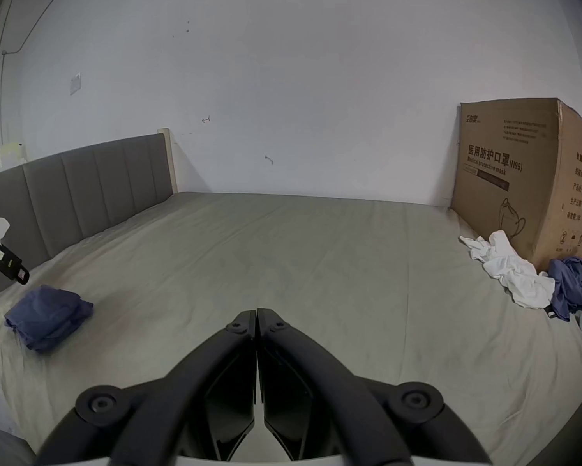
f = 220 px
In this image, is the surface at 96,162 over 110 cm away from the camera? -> no
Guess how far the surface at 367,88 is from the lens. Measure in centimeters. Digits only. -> 80.4
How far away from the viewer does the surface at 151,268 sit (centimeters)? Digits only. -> 49.3
